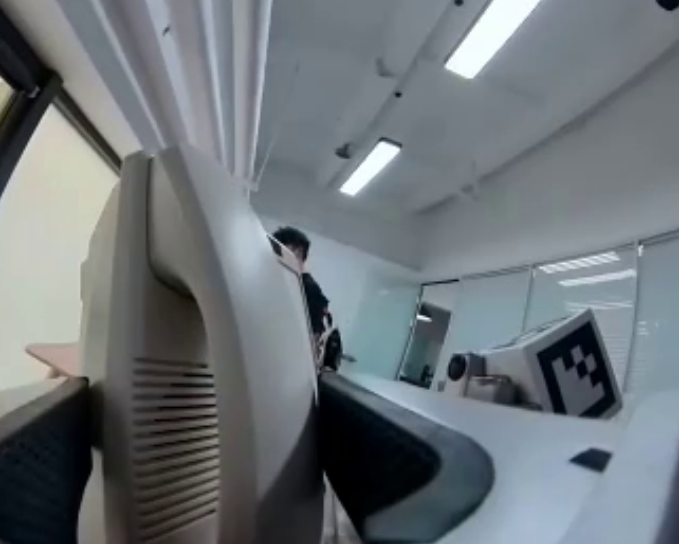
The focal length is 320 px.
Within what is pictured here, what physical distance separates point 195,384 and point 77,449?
4.7 cm

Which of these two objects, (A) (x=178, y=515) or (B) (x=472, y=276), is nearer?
(A) (x=178, y=515)

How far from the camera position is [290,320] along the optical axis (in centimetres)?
10.5

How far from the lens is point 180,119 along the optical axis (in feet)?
4.782

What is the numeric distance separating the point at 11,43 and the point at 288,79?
2.656 metres

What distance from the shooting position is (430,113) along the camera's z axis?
294.5cm

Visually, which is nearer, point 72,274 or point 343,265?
point 72,274

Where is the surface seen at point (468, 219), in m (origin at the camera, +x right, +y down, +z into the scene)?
(1.774, -0.671, 4.541)

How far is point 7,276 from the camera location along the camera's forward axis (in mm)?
912

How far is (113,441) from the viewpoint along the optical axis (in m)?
0.079

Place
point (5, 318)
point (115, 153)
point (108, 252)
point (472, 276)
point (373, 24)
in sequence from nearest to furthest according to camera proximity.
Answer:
point (108, 252), point (5, 318), point (115, 153), point (373, 24), point (472, 276)

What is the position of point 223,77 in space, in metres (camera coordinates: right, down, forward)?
(-0.472, -0.887, 1.215)

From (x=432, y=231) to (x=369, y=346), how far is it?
1.968 metres

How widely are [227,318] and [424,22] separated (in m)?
2.750

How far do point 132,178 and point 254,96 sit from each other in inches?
60.41

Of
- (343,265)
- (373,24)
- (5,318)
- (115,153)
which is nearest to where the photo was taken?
(5,318)

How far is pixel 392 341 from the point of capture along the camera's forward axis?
4.865 meters

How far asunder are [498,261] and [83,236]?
4.079 meters

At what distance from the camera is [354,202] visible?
16.096 feet

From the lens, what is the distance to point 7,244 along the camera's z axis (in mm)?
858

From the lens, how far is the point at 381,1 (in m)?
1.924

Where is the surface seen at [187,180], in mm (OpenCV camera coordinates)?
(-47, -29, 89)

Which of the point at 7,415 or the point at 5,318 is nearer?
the point at 7,415
